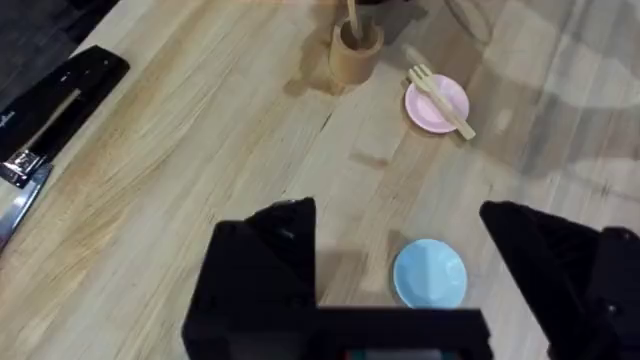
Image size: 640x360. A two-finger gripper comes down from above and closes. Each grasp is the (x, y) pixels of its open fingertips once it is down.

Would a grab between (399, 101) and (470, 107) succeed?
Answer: Yes

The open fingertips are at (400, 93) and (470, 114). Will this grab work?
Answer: Yes

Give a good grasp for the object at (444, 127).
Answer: [[399, 100], [470, 111]]

